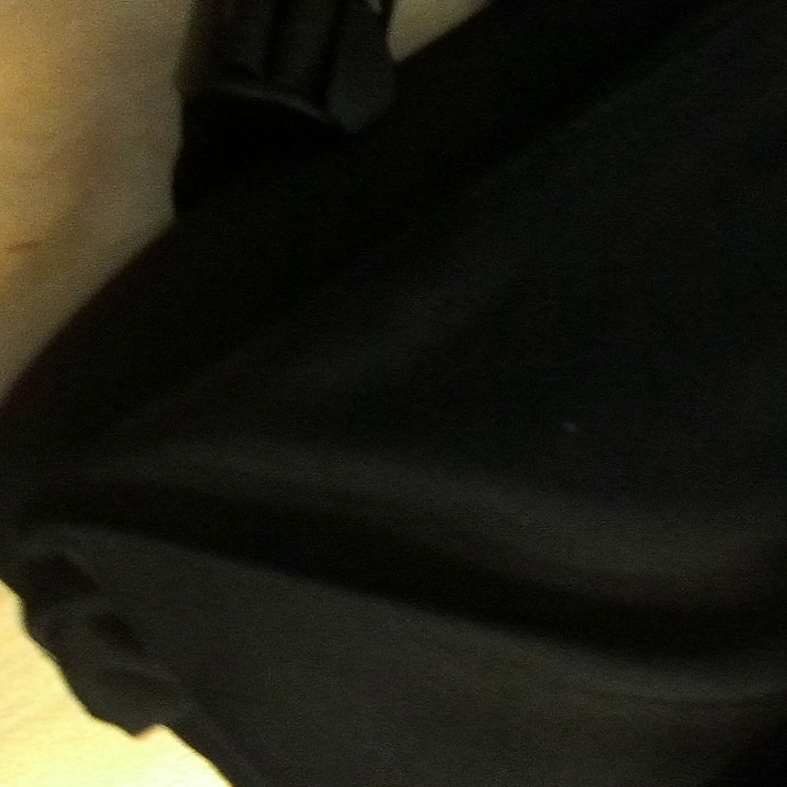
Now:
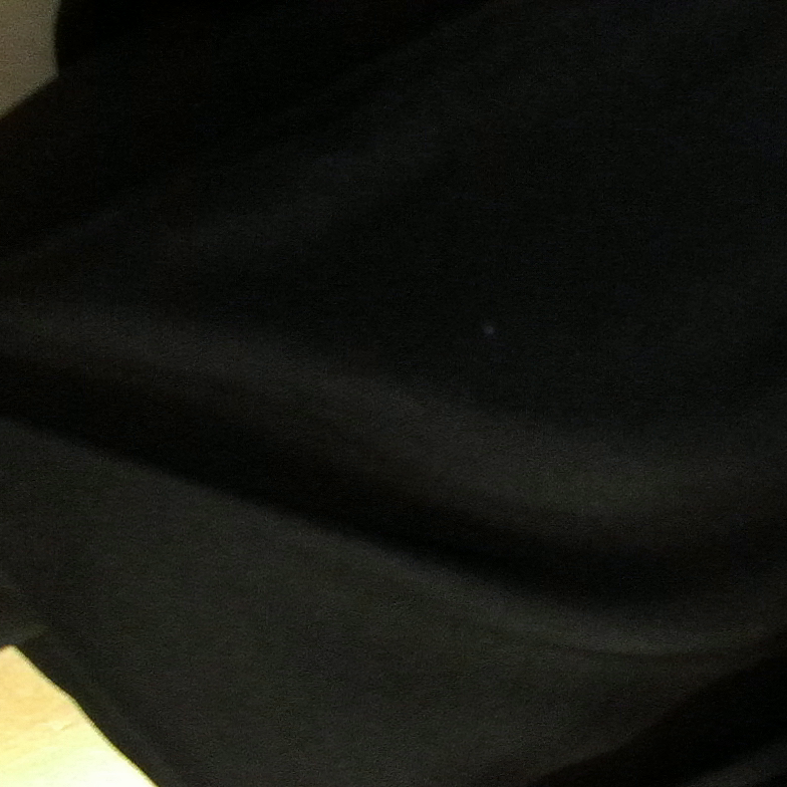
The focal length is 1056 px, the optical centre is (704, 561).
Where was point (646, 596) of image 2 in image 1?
[737, 645]
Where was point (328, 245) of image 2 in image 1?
[448, 348]
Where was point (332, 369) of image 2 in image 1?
[457, 460]
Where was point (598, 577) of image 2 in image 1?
[695, 632]
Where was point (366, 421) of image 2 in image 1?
[487, 503]
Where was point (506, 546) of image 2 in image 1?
[612, 609]
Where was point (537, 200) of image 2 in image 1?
[628, 293]
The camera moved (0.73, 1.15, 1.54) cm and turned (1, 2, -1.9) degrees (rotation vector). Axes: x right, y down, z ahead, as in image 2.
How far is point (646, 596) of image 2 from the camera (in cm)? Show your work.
Match in image 1: (737, 645)
Lens distortion: small
With the camera's turn undone = (737, 645) rotated by (-1, -2, 1.9) degrees = (697, 664)
Disparity in y = 664 − 596 = 68 px
Pixels from centre = 664 − 561 = 103 px
Depth = (focal length × move down − pixels from centre × move ahead) ÷ disparity = (1056 × 1.15 − 103 × 1.54) ÷ 68 = (1214.4 − 158.62) ÷ 68 = 1055.78 ÷ 68 = 15.5 cm
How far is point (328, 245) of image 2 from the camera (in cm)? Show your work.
Match in image 1: (448, 348)
Lens distortion: small
With the camera's turn undone = (448, 348) rotated by (-1, -2, 1.9) degrees = (417, 356)
Disparity in y = 356 − 245 = 111 px
Pixels from centre = 356 − 561 = -205 px
Depth = (focal length × move down − pixels from centre × move ahead) ÷ disparity = (1056 × 1.15 − (-205) × 1.54) ÷ 111 = (1214.4 − (-315.7)) ÷ 111 = 1530.1 ÷ 111 = 13.8 cm
